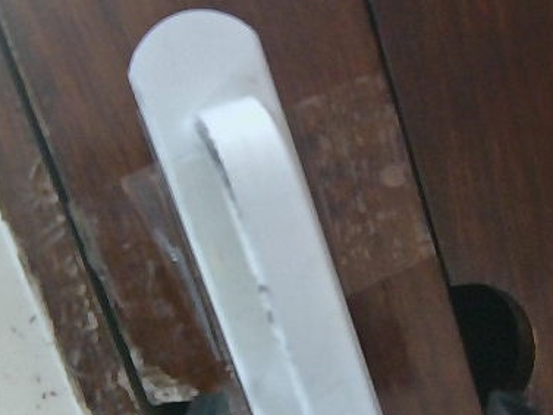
### What's the depth of point (280, 175) in this frame?
Options: 46 millimetres | 127 millimetres | 76 millimetres
127 millimetres

### What depth would a depth sensor at the camera report for point (30, 16)?
Options: 55 millimetres | 150 millimetres | 91 millimetres | 249 millimetres
150 millimetres

### What's the depth to point (33, 361)?
Options: 93 millimetres | 158 millimetres | 268 millimetres
158 millimetres

### What's the camera's distance to point (380, 148)?
Options: 95 millimetres | 296 millimetres | 167 millimetres
167 millimetres

### Please tell me the depth of point (431, 78) as seen from the camera.
Options: 169 millimetres | 78 millimetres
169 millimetres

### What is the distance between the camera and point (79, 326)?
Options: 155 millimetres | 75 millimetres | 319 millimetres | 37 millimetres
155 millimetres

### Camera-to-point (145, 313) range?
Options: 263 millimetres | 158 millimetres
158 millimetres

